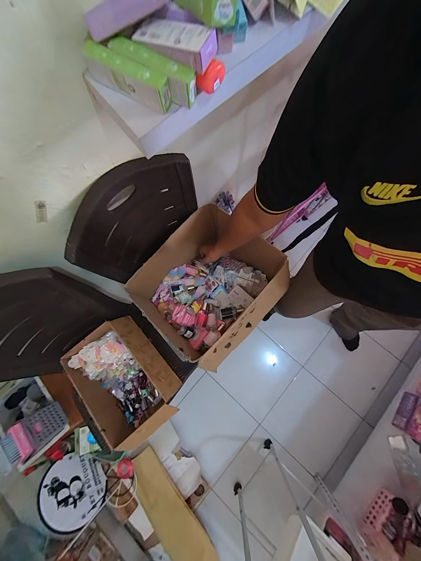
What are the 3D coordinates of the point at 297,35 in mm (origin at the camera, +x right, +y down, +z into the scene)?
(151, -426, 344)

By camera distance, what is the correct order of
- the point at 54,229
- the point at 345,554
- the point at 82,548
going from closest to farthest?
1. the point at 54,229
2. the point at 345,554
3. the point at 82,548

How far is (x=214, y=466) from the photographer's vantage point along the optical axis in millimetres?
1032

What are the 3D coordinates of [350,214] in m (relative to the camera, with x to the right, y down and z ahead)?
(0.346, -0.162, 0.489)

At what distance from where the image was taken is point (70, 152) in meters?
0.384

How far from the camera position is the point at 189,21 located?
259 mm

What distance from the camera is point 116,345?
2.315 feet

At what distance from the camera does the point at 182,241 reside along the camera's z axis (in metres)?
0.706

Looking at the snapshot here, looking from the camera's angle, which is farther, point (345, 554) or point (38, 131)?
point (345, 554)

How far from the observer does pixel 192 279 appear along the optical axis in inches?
30.90

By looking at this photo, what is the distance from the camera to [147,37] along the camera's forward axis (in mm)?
272

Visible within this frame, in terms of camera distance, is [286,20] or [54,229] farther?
[54,229]

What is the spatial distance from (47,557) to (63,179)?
145.5 centimetres

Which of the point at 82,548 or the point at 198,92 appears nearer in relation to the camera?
the point at 198,92

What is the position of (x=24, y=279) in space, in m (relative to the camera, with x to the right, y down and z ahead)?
(-0.414, -0.001, 0.442)

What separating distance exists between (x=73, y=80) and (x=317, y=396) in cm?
157.2

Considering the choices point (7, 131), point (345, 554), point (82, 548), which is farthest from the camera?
point (82, 548)

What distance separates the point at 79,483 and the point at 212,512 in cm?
69.4

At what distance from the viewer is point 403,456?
900 mm

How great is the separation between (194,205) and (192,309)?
1.180ft

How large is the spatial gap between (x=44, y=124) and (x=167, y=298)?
0.565 m

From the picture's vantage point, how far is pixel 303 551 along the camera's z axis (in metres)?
0.630

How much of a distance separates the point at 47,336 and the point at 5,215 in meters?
0.394
